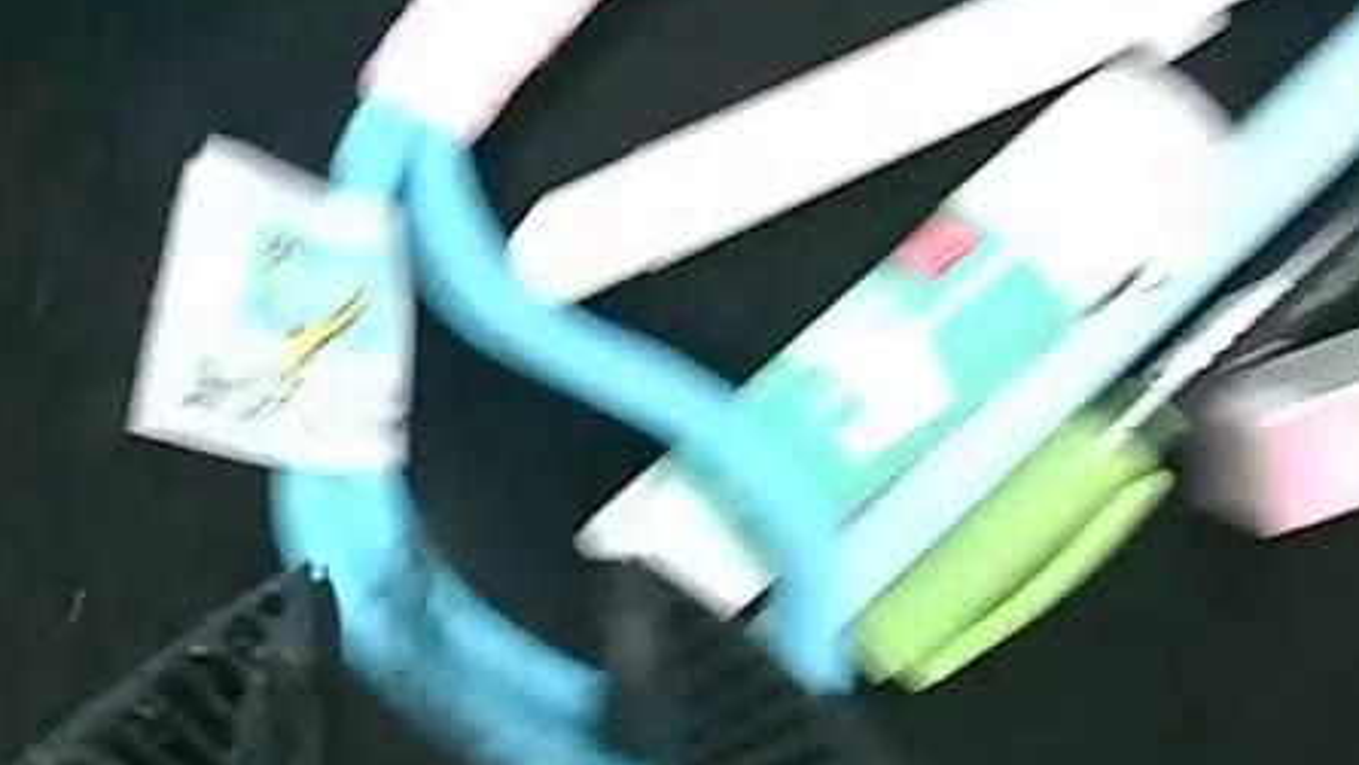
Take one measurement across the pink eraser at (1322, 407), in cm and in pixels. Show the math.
True span ≈ 2.1 cm
Endpoints: (1304, 349), (1354, 509)
Span in the image = √((1354 − 1304)² + (509 − 349)²) = 168 px
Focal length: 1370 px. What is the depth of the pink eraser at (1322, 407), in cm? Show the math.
Depth = focal length × true span / span in the image = 1370 × 2.1 / 168 = 17.1 cm
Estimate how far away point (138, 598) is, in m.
0.171
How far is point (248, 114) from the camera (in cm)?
16.0
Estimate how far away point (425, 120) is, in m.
0.156
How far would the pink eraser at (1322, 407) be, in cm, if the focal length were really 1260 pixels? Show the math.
Depth = focal length × true span / span in the image = 1260 × 2.1 / 168 = 15.8 cm
